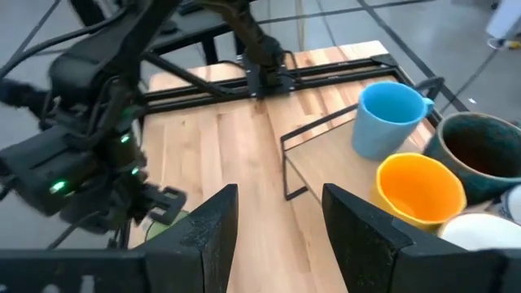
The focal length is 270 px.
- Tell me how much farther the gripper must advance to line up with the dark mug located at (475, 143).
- Approx. 220mm.
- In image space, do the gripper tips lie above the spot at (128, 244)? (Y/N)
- Y.
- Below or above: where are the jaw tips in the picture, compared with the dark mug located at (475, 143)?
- Below.
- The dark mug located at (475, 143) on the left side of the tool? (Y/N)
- N
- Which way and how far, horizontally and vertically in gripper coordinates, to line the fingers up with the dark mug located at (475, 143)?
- Right 266mm / down 56mm.
